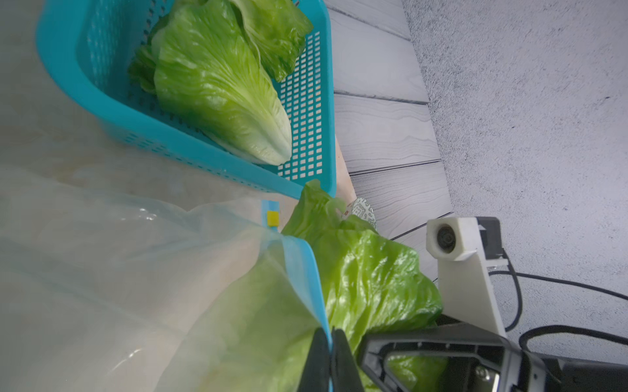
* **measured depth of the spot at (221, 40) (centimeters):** 18.9
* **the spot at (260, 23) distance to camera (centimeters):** 26.9
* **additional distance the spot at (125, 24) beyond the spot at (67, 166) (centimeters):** 3.4
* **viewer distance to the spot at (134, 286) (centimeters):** 19.2
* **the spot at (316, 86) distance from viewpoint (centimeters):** 32.4
